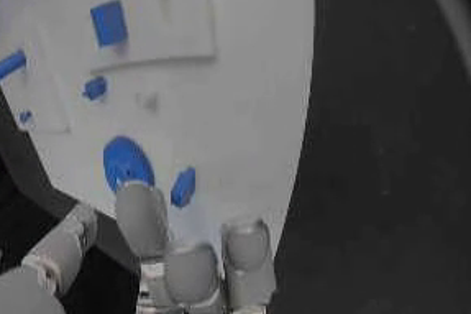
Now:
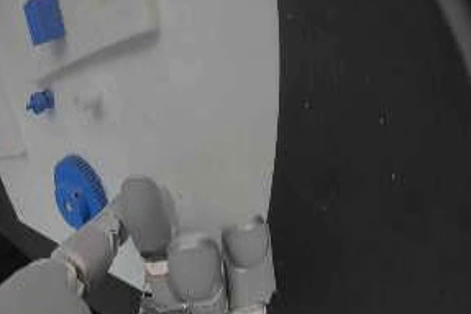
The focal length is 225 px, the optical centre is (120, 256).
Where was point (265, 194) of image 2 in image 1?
[290, 191]
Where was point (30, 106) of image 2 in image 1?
[85, 92]
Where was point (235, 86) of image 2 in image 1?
[275, 109]
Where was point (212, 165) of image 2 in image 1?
[251, 164]
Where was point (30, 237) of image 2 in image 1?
[64, 203]
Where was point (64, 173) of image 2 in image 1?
[116, 152]
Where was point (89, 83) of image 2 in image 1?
[146, 80]
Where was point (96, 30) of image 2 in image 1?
[159, 42]
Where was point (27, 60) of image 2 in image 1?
[84, 51]
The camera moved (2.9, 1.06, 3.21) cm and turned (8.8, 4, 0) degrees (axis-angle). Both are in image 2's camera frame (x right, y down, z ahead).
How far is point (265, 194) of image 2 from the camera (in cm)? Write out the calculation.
Match in image 1: (290, 191)
Lens distortion: too large to triangulate
Depth ≈ 10.1 cm
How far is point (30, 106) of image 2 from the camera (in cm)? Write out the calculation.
Match in image 1: (85, 92)
Lens distortion: too large to triangulate
Depth ≈ 15.1 cm
